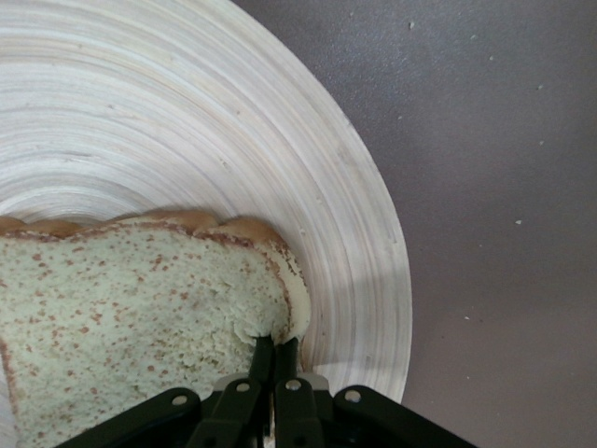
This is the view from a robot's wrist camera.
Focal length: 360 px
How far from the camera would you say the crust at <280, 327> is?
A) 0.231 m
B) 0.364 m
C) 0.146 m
C)

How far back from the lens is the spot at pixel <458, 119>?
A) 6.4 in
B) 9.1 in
A)

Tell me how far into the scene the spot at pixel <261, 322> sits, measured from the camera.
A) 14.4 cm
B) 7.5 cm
A)

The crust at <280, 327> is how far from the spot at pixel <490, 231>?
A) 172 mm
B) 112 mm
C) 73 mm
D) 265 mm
B)

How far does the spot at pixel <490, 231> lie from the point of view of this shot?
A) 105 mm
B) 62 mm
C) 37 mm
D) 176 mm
D)

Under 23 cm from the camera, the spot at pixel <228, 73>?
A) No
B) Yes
B)

